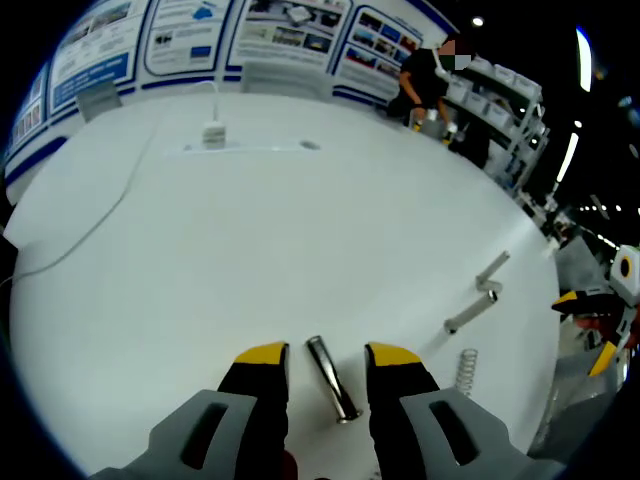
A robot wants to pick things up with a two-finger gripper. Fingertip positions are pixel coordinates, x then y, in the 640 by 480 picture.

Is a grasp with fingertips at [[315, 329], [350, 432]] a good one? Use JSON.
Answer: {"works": true}

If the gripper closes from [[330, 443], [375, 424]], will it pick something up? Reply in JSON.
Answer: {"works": false, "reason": "misses"}

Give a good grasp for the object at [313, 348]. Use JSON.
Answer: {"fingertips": [[306, 390], [350, 373]]}

